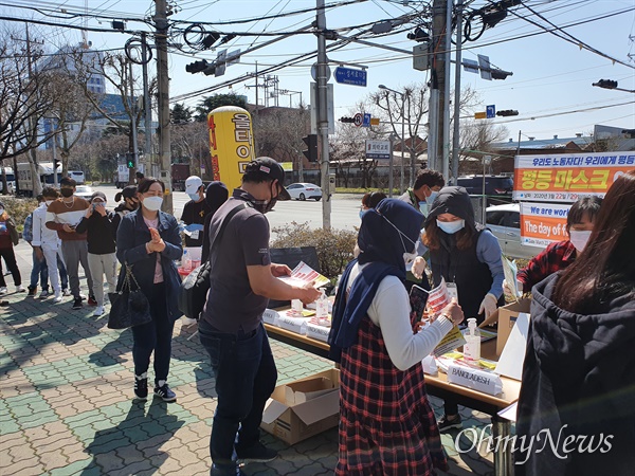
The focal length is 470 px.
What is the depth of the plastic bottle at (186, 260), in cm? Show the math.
Edge pixels: (184, 248), (184, 270)
True span ~ 27.4 cm
Apparent span = 270 - 248 = 22 px
Distance from the camera = focal length * true span / apparent span = 470 * 27.4 / 22 = 585.4 cm
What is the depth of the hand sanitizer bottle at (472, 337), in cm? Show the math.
Edge pixels: (473, 318), (471, 360)
True span ~ 22.7 cm
Apparent span = sqrt((473 - 471)**2 + (360 - 318)**2) = 42 px
Distance from the camera = focal length * true span / apparent span = 470 * 22.7 / 42 = 254.0 cm
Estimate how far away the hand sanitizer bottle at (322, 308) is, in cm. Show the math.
Edge pixels: (323, 291), (326, 326)
True span ~ 26.1 cm
Apparent span = sqrt((326 - 323)**2 + (326 - 291)**2) = 35 px
Distance from the camera = focal length * true span / apparent span = 470 * 26.1 / 35 = 350.5 cm
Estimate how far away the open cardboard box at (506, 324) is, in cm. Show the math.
Edge pixels: (529, 296), (486, 358)
True span ~ 42.2 cm
Apparent span = sqrt((529 - 486)**2 + (358 - 296)**2) = 75 px
Distance from the camera = focal length * true span / apparent span = 470 * 42.2 / 75 = 264.5 cm
